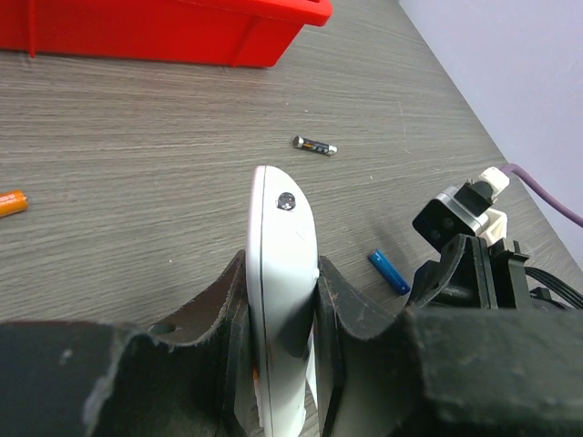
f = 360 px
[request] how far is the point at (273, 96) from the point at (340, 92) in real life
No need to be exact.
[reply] I'd say 10 centimeters.
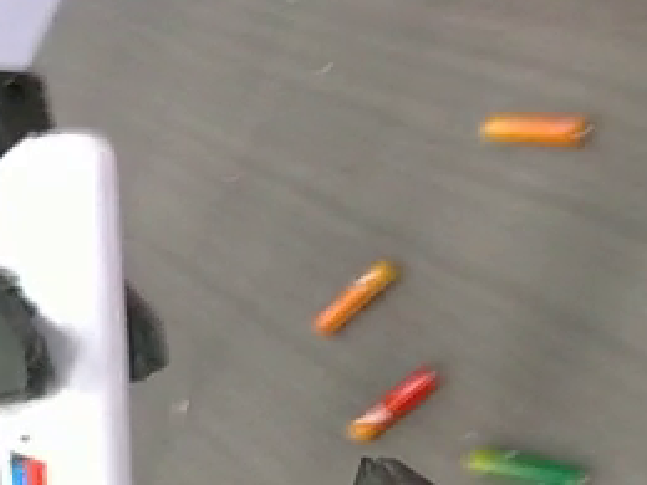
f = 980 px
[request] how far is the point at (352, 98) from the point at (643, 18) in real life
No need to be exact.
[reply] I'd say 14 centimeters.
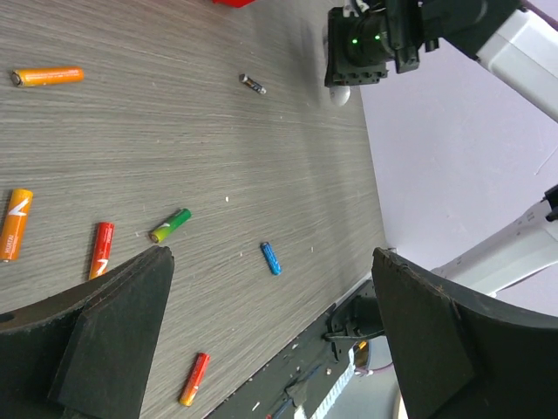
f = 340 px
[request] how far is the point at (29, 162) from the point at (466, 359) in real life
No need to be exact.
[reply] I'd say 25 centimeters.
